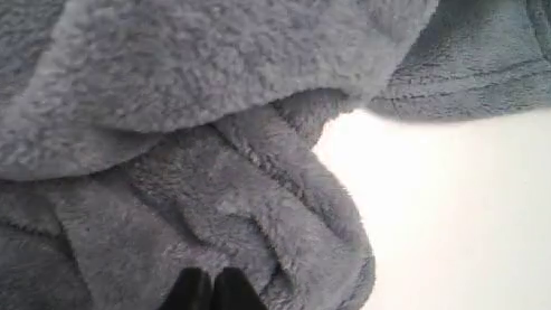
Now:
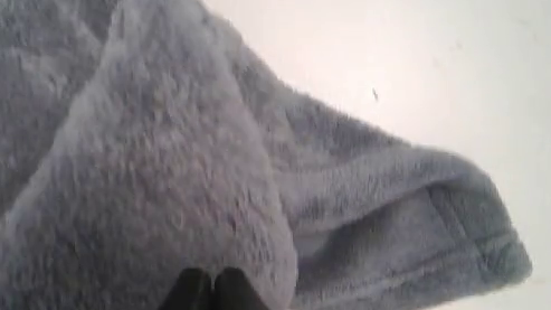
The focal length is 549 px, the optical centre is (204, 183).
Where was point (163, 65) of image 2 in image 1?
out of view
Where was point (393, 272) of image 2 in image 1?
[481, 72]
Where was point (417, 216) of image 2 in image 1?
[513, 19]
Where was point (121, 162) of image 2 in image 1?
out of view
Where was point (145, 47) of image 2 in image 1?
out of view
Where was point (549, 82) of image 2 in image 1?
out of view
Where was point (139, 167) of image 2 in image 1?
out of view
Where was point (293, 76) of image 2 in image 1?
out of view
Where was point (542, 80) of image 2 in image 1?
out of view
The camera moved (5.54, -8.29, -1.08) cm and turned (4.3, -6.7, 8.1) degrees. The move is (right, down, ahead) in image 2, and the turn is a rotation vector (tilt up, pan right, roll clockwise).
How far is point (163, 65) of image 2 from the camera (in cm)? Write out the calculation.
In image 1: out of view, so can't triangulate
Depth ≈ 13.3 cm
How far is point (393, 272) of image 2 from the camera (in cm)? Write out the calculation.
In image 1: (481, 72)
Lens distortion: small
With the camera's turn undone = (481, 72) rotated by (-4.3, 6.7, -8.1) degrees = (545, 64)
Disparity in y = 64 - 272 = -208 px
Pixels from centre = 64 - 183 = -119 px
Depth = (focal length × move down - pixels from centre × move ahead) / disparity = (549 × (-8.29) - (-119) × (-1.08)) / (-208) = (-4551.21 - 128.52) / (-208) = -4679.73 / (-208) = 22.5 cm
